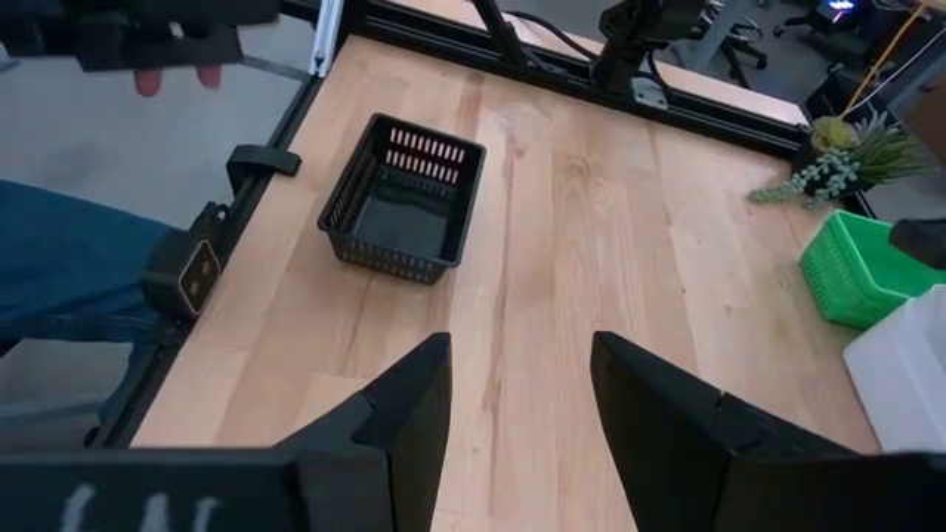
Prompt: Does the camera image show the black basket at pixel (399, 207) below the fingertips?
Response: No.

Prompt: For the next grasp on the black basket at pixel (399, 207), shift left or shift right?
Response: Left!

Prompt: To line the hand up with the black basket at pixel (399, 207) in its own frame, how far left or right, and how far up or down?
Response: Shift 3.4 in to the left and 2.0 in down.

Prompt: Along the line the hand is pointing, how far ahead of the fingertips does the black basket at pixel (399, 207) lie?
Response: Something like 13.9 in.

